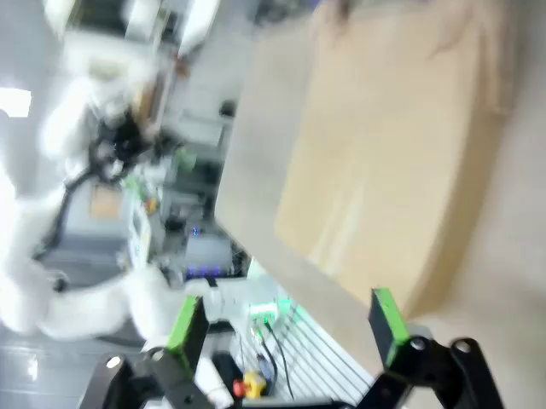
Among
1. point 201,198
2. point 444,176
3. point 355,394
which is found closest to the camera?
point 444,176

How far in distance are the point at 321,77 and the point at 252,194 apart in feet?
1.267

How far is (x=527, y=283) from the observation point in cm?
24.5

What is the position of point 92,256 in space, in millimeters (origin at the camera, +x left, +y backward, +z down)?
(2514, -3744, 618)

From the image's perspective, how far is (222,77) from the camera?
298.3cm

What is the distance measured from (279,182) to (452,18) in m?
0.473

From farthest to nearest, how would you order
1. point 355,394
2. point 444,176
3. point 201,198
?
1. point 201,198
2. point 355,394
3. point 444,176

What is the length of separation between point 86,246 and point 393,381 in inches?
180.88

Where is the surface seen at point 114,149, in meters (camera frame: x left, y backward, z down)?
(0.261, -0.453, -0.103)

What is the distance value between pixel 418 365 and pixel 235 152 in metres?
0.810

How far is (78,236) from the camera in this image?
3.818 m

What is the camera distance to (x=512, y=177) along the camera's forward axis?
0.889 feet

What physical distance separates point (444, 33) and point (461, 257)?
0.821ft

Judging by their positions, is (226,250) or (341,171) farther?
(226,250)

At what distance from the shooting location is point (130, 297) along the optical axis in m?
0.651

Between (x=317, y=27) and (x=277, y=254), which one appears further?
(x=277, y=254)

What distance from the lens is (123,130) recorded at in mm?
448

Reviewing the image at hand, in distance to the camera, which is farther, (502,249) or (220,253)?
(220,253)

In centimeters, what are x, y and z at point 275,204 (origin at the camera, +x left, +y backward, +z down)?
(-0.4, -65.8, -1.8)

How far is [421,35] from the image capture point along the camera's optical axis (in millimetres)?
269

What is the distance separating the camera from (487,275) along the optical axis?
287mm

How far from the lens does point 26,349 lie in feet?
6.646

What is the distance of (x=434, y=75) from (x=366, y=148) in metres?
0.114
